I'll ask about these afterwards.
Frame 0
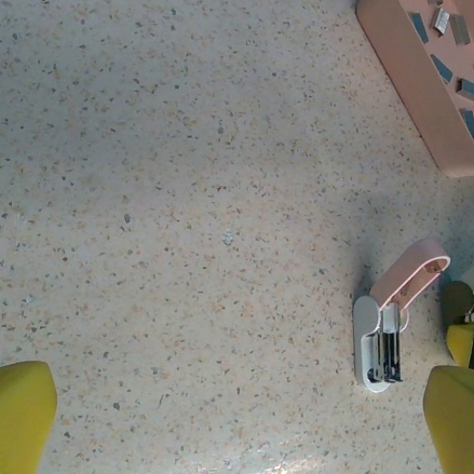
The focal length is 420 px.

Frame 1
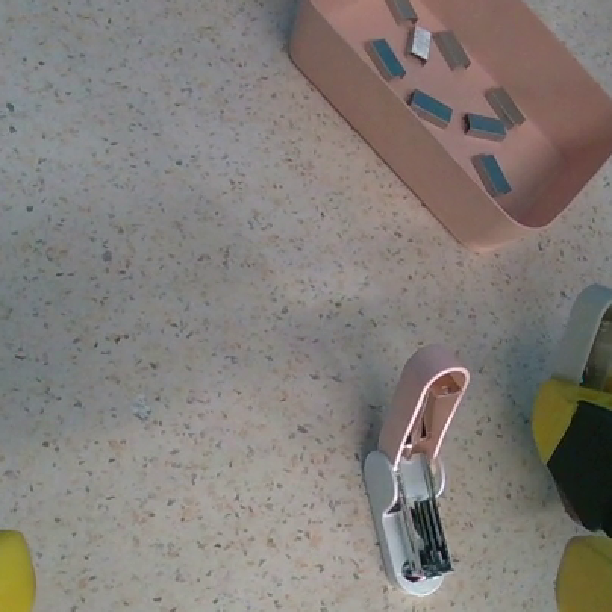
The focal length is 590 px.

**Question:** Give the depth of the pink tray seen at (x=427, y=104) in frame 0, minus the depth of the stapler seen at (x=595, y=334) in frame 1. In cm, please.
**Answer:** 5.6 cm

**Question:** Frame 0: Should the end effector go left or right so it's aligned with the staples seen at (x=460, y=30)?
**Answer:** right

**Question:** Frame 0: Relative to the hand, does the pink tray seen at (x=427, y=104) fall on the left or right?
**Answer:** right

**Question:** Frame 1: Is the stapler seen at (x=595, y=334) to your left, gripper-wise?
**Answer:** no

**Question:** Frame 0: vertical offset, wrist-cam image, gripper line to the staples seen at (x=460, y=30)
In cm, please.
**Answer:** 6.5 cm up

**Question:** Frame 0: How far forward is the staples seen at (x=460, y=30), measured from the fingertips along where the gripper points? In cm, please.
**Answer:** approx. 35.3 cm

